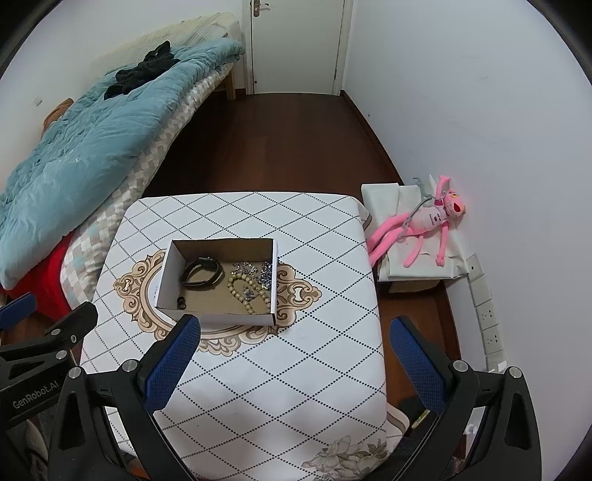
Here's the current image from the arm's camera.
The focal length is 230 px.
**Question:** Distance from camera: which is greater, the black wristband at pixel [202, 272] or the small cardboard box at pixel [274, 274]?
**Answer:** the black wristband

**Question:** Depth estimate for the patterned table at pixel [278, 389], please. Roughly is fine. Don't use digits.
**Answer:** thirty centimetres

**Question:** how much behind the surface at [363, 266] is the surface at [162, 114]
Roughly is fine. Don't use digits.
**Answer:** nineteen centimetres

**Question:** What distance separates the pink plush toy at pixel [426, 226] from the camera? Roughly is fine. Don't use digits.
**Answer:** seventy-two centimetres

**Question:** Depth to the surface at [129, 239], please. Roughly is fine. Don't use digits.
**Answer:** forty-two centimetres

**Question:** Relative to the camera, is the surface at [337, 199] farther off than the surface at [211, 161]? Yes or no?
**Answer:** no

